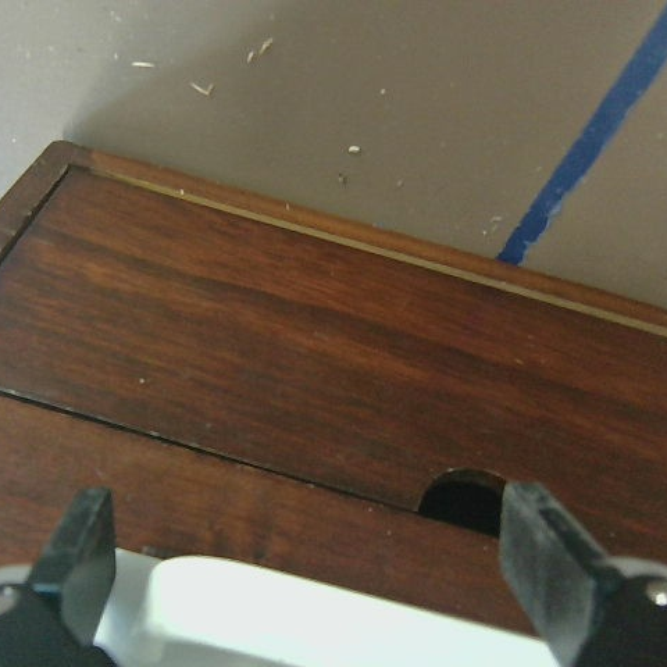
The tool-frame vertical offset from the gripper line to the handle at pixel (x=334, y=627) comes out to 0.037 metres down.
